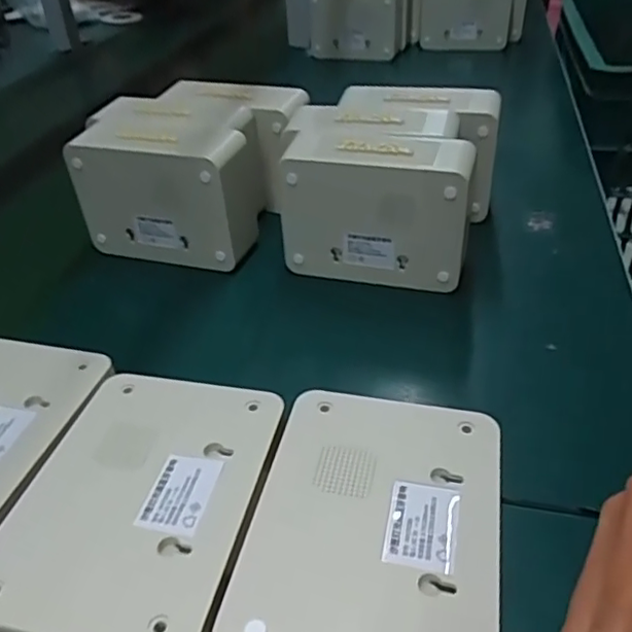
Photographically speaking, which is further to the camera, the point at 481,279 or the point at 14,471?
the point at 481,279

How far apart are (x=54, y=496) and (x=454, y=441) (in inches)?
7.36

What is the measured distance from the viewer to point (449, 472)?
0.933 feet

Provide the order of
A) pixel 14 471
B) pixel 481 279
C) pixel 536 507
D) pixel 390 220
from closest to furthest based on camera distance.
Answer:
1. pixel 14 471
2. pixel 536 507
3. pixel 390 220
4. pixel 481 279

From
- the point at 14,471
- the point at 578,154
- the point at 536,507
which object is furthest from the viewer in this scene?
the point at 578,154

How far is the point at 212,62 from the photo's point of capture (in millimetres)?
1531

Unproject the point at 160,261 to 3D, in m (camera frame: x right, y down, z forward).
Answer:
(-0.133, -0.046, 0.531)

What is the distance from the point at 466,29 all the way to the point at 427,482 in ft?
2.898

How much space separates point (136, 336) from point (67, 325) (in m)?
0.065

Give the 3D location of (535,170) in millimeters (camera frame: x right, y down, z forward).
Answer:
(218, -144, 615)

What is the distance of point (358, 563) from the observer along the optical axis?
249mm

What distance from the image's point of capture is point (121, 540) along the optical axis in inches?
10.27

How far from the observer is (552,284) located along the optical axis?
18.73 inches

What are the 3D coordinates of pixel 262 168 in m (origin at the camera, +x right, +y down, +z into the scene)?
(-0.047, -0.131, 0.551)

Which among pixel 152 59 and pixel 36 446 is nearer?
pixel 36 446

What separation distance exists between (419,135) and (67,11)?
2.968 feet

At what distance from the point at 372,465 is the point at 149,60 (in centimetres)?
141.0

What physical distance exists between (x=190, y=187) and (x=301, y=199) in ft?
0.281

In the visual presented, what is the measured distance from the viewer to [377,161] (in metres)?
0.432

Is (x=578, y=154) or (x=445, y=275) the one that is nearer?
(x=445, y=275)

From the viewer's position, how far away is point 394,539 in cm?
25.7

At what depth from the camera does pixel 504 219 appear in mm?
554

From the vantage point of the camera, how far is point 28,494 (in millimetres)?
281
